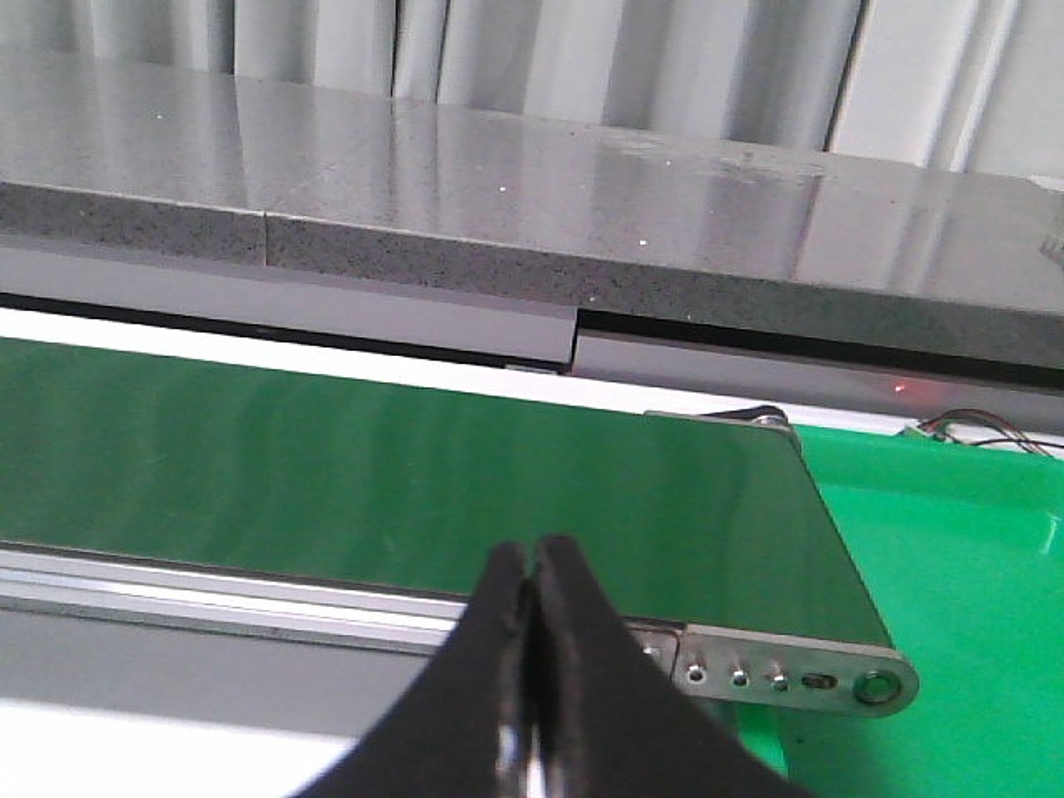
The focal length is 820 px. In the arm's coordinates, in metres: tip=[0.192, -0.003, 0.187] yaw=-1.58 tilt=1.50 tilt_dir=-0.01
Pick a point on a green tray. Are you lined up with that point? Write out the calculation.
Green tray: pixel (965, 564)
Spot straight below the gripper: below the image
Offset right in the image ≈ 0.249 m
Offset up in the image ≈ 0.278 m
Image right, in the arm's axes = (cos(yaw), sin(yaw)) = (cos(-1.58), sin(-1.58)) = (-0.009, -1.000)
Image up, in the arm's axes = (-sin(yaw), cos(yaw)) = (1.000, -0.009)
Move = offset right × image right + offset up × image up = 0.249 × (-0.009, -1.000) + 0.278 × (1.000, -0.009) = (0.276, -0.252) m
New position = tip + move = (0.192, -0.003) + (0.276, -0.252) = (0.468, -0.255) m
Distance to move = √(0.276² + (-0.252)²) = 0.374 m
Lined up (within 0.02 m)? 0.374 ≥ 0.02, so no
